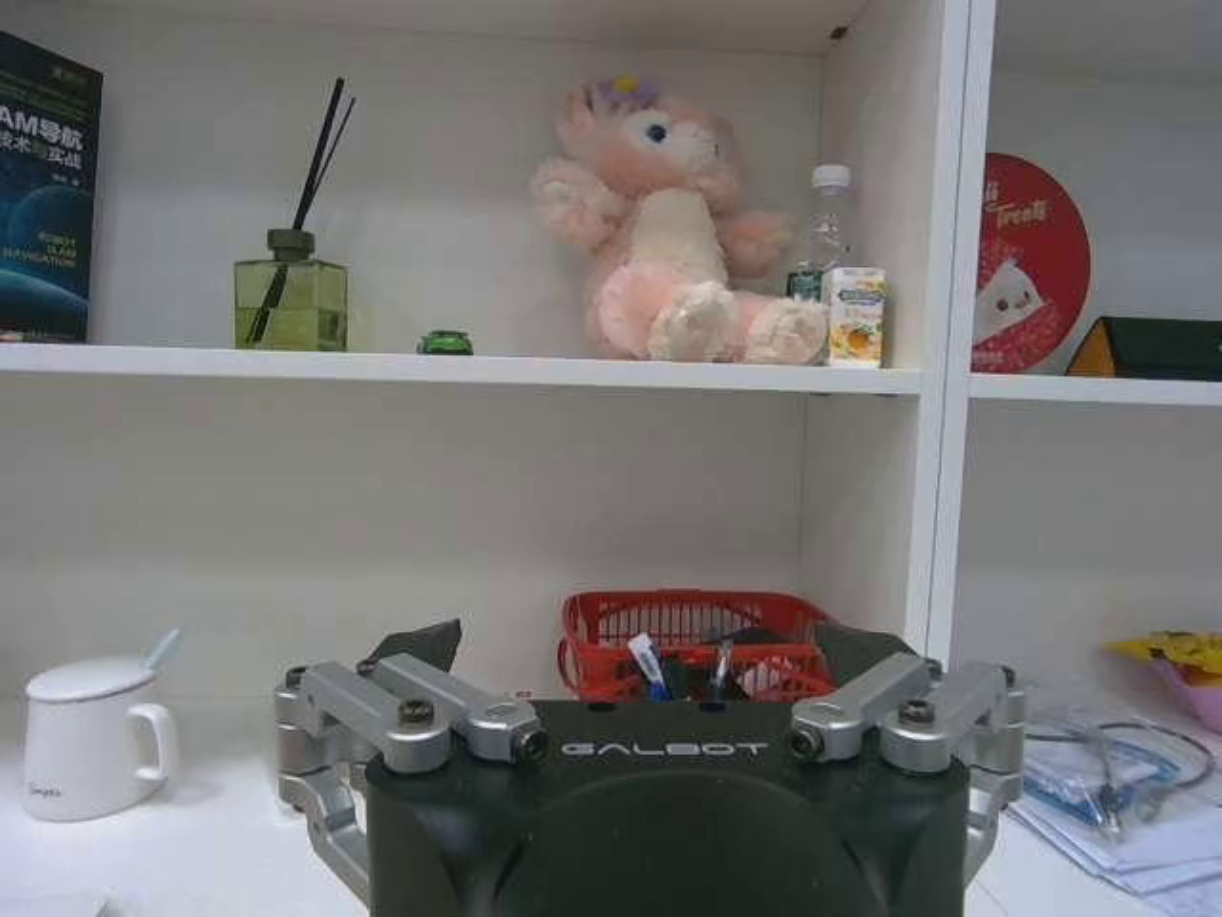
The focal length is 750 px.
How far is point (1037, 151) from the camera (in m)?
0.78
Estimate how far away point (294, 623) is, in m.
0.77
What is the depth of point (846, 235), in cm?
64.7
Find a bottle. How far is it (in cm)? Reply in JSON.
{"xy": [291, 297], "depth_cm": 67.7}
